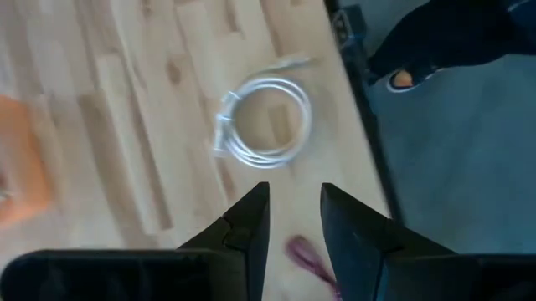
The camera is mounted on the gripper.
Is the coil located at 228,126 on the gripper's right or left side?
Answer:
left
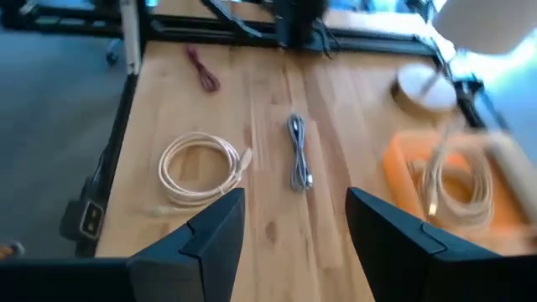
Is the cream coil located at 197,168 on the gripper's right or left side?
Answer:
left
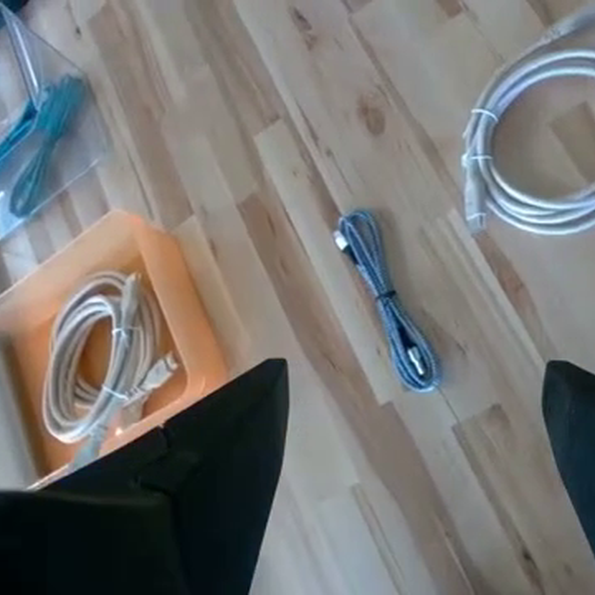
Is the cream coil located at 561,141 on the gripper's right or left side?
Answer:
right
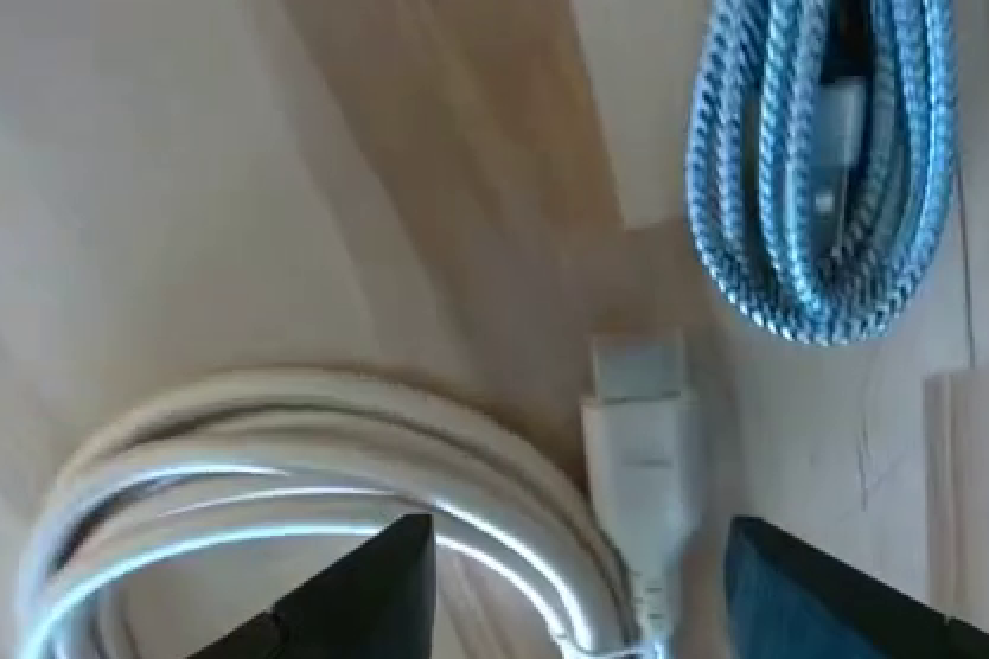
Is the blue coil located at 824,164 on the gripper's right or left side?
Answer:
right
